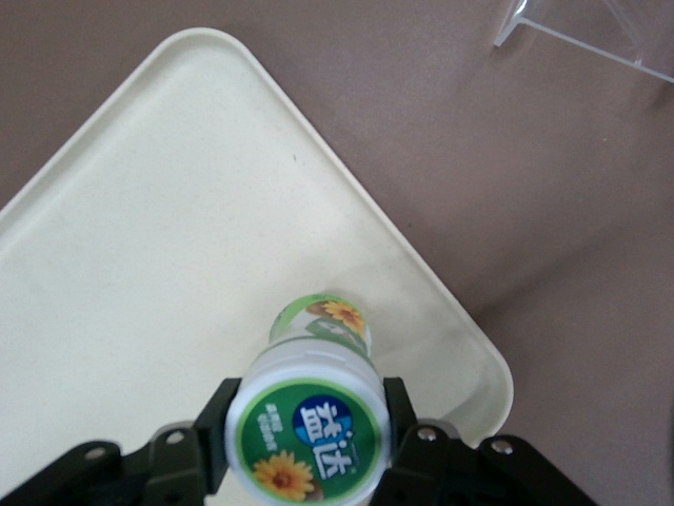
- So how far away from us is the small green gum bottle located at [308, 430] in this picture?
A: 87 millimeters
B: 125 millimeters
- B
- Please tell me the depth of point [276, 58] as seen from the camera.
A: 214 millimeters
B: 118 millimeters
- A
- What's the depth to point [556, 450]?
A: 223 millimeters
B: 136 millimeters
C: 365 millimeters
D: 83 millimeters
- A
